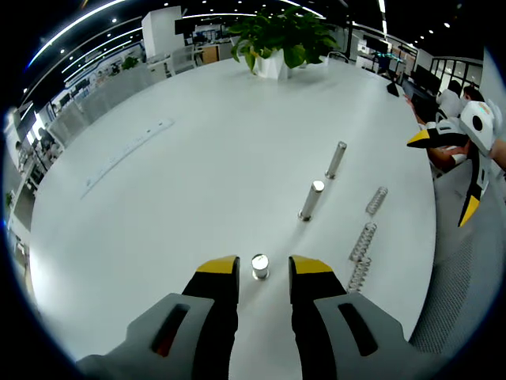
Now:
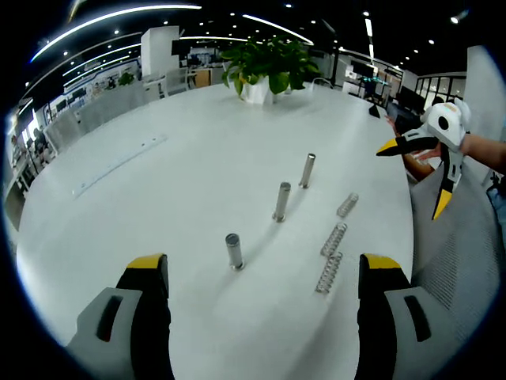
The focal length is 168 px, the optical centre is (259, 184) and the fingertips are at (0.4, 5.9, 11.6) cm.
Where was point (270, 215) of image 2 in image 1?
[296, 214]
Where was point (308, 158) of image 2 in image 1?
[338, 147]
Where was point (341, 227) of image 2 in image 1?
[371, 228]
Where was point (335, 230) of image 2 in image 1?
[365, 231]
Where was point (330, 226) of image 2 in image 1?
[359, 226]
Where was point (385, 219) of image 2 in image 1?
[412, 218]
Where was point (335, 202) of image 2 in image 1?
[363, 196]
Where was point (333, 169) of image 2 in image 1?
[359, 157]
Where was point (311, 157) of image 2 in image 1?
[341, 146]
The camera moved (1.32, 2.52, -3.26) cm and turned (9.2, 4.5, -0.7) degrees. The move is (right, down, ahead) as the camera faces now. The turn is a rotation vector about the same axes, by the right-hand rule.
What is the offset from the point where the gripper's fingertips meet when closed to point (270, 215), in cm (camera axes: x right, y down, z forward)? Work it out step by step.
Same point in image 1: (296, 214)
Lens distortion: small
Without the rotation = (296, 214) rotated by (-9.2, -4.5, 0.7) degrees = (283, 243)
Shift in y = 243 - 215 = 28 px
Pixels from centre = 243 - 184 = 59 px
Depth = (focal length * move down - pixels from centre * move ahead) / shift = (168 * 2.52 - 59 * (-3.26)) / 28 = (423.36 - (-192.34)) / 28 = 615.7 / 28 = 22.0 cm
Right of the camera = (x - centre x) * depth / focal length = (270 - 259) * 22.0 / 168 = 1.4 cm
Down from the camera = (y - centre y) * depth / focal length = (215 - 184) * 22.0 / 168 = 4.1 cm
From the fingertips = (right, down, depth) - fingertips = (1.4, 4.1, 22.0) - (0.4, 5.9, 11.6) = (1.0, -1.8, 10.4) cm
Is that point where the fingertips would close? no
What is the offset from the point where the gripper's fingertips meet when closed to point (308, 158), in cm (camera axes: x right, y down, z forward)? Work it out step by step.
Same point in image 1: (338, 147)
Lens distortion: too large to triangulate
Depth by eye ≈ 23.4 cm
Right of the camera ≈ 7.1 cm
Down from the camera ≈ -3.8 cm
From the fingertips = (right, down, depth) - fingertips = (7.1, -3.8, 23.4) - (0.4, 5.9, 11.6) = (6.7, -9.7, 11.8) cm
Is that point where the fingertips would close? no
